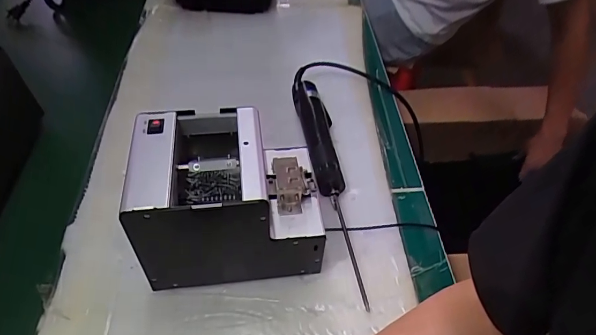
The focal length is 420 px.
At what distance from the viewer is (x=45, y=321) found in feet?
1.403

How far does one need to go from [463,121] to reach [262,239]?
3.213 ft

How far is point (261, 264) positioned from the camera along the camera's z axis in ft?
1.416

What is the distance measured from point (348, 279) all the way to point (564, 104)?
0.807 meters

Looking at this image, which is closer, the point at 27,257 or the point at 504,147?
the point at 27,257

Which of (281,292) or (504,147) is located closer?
(281,292)

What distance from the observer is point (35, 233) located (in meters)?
0.514

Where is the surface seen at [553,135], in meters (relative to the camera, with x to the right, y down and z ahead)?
(0.608, -0.077, 1.007)

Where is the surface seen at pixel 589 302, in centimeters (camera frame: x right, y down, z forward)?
(19.4, 9.0, 28.2)

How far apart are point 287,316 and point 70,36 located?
2.634ft

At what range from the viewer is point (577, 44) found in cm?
91.5

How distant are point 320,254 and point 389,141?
247mm

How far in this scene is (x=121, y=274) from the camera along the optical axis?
1.515 ft

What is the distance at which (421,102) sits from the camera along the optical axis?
4.047 feet

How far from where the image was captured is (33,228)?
1.689 ft

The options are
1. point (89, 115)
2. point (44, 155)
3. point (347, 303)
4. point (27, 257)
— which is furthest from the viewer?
point (89, 115)

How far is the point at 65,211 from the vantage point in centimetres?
69.8

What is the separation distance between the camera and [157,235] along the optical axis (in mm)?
372

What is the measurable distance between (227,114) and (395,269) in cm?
24.9

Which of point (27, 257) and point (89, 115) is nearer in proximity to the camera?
point (27, 257)

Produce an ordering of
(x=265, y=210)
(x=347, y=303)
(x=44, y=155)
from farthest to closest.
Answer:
(x=44, y=155), (x=347, y=303), (x=265, y=210)

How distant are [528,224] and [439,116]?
3.034 ft

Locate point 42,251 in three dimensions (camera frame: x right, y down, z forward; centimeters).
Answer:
(-30.9, 10.2, 51.4)
